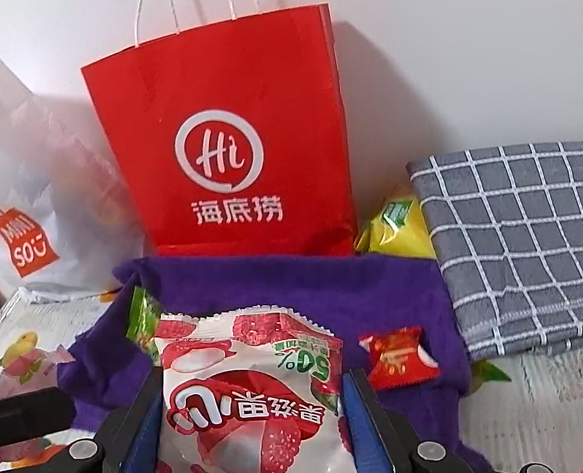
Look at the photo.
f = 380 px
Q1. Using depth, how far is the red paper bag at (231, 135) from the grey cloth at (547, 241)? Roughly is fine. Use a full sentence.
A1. The 3D distance between the red paper bag at (231, 135) and the grey cloth at (547, 241) comes to 33cm.

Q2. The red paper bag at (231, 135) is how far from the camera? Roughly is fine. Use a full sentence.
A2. Relative to the camera, the red paper bag at (231, 135) sits at a depth of 33cm.

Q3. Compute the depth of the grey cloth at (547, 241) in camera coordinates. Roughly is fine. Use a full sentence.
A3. The camera depth at the grey cloth at (547, 241) is 34cm.

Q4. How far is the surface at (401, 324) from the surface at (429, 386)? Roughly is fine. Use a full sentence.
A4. From the surface at (401, 324) to the surface at (429, 386) it is 8cm.

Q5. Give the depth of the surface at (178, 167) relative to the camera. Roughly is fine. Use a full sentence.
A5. The estimated depth of the surface at (178, 167) from the camera is 36cm.

